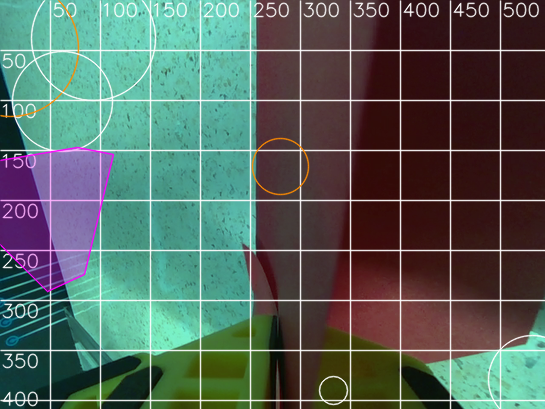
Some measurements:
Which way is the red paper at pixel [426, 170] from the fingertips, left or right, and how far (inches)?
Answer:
1.4 inches right
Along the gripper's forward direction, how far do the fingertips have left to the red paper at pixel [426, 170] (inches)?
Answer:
0.4 inches
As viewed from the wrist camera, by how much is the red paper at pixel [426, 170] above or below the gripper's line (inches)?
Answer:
1.7 inches up
